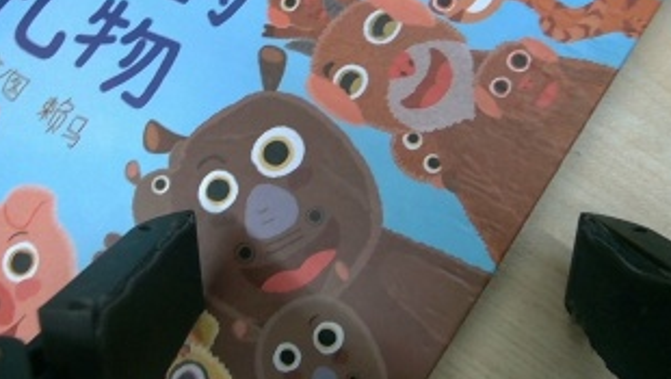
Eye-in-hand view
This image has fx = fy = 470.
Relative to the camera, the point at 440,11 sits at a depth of 105 millimetres.
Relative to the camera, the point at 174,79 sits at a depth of 110 millimetres.
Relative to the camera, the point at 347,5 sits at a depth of 108 millimetres.
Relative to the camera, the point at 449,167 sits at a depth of 97 millimetres.
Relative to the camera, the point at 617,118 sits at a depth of 104 millimetres.
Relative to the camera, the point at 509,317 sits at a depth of 99 millimetres.
